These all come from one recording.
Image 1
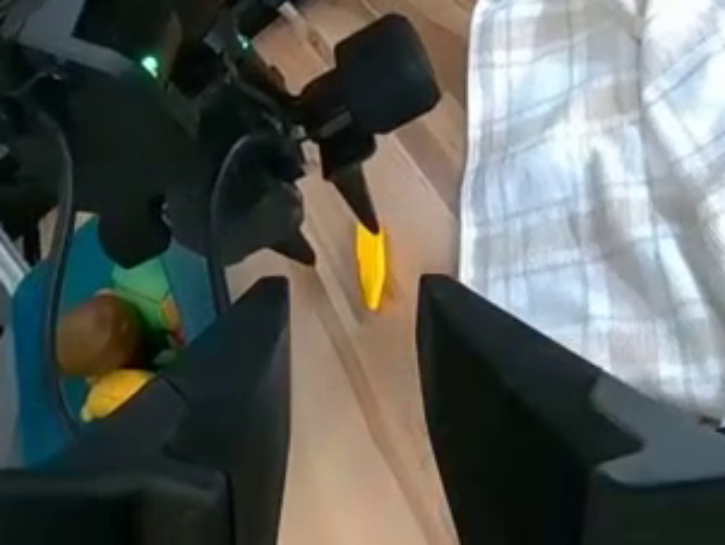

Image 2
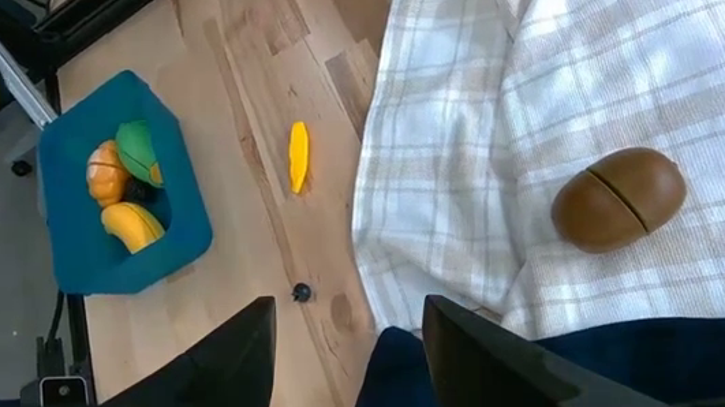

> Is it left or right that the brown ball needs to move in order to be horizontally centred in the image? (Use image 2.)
left
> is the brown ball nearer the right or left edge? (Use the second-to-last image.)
left
